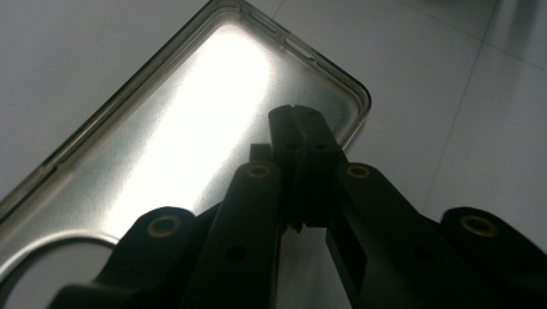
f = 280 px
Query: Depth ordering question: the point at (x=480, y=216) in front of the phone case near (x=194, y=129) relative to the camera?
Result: Yes.
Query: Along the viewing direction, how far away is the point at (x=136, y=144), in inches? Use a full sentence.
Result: Looking through the camera, the point at (x=136, y=144) is about 4.3 in away.
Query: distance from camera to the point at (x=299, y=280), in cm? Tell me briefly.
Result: The point at (x=299, y=280) is at a depth of 10.3 cm.
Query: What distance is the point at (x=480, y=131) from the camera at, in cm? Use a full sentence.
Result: Relative to the camera, the point at (x=480, y=131) sits at a depth of 12.2 cm.
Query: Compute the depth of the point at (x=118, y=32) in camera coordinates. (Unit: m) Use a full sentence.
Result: The point at (x=118, y=32) lies at roughly 0.120 m from the camera.
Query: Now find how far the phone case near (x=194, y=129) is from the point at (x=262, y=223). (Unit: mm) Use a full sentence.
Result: In the real scene, the point at (x=262, y=223) and the phone case near (x=194, y=129) are separated by 65 mm, point to point.
